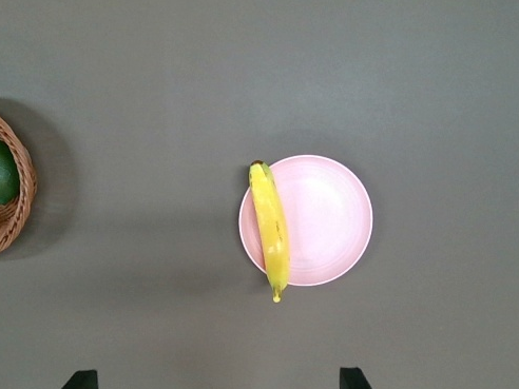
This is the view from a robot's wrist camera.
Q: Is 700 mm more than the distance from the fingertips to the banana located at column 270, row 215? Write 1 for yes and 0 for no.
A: 1
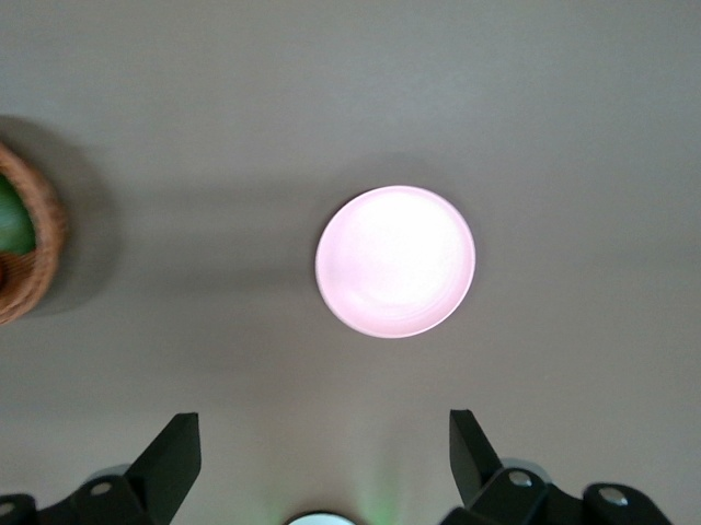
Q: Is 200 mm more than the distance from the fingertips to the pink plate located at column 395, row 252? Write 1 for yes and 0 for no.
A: 0
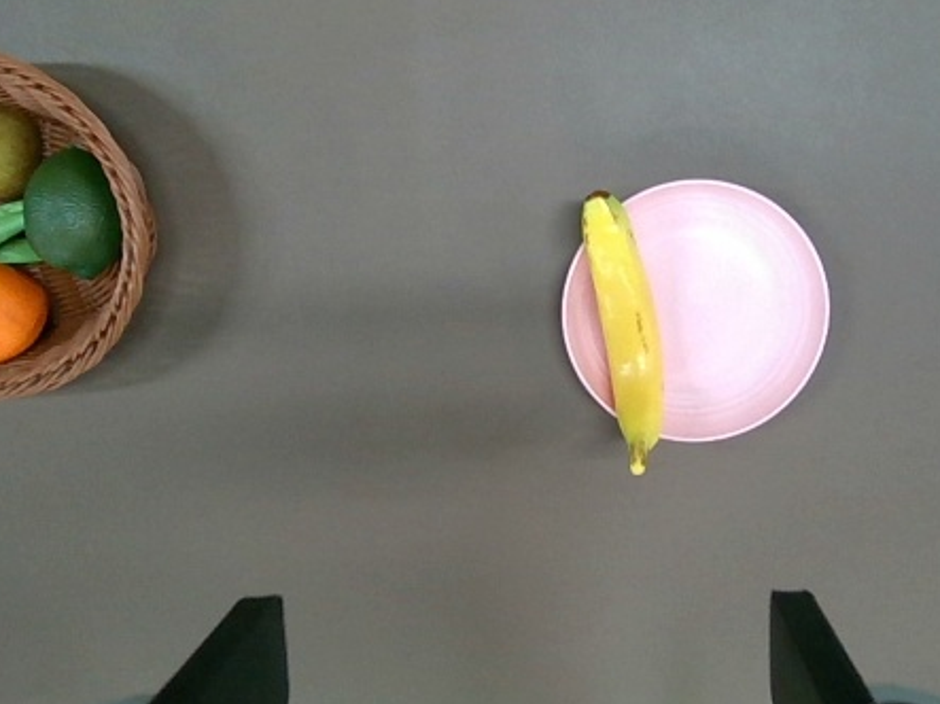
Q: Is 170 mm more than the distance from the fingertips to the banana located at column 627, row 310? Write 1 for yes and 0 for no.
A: 0
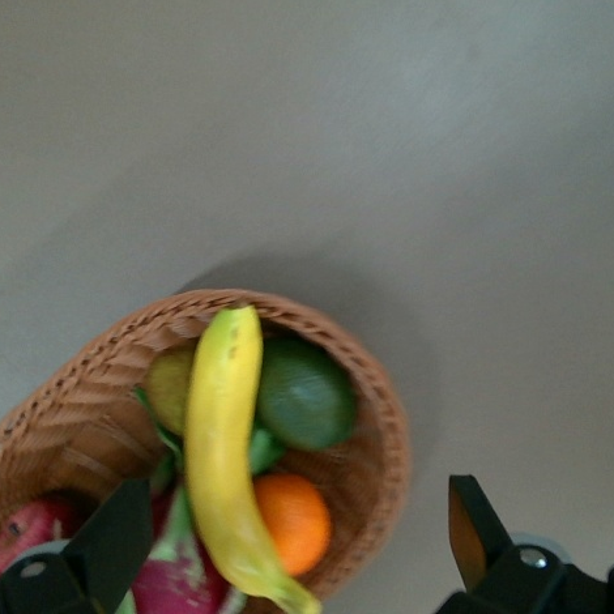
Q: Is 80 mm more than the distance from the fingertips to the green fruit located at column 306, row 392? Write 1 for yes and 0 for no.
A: 0
